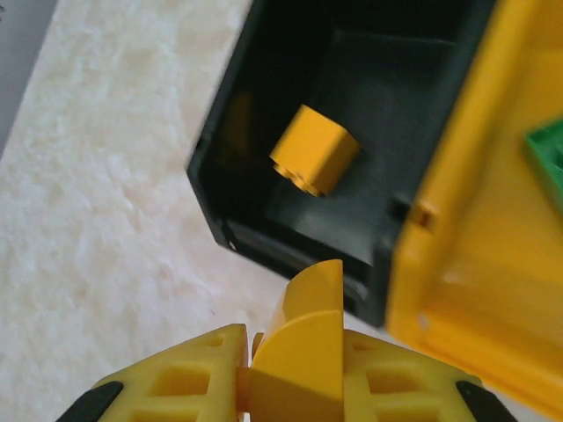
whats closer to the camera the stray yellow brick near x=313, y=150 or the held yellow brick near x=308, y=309 The held yellow brick.
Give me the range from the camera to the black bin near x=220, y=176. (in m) 0.201 m.
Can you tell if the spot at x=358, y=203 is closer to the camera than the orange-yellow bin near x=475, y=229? No.
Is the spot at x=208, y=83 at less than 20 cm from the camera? No.
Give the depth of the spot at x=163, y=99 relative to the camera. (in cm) 32.9 cm.
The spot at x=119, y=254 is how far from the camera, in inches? 12.8 in.
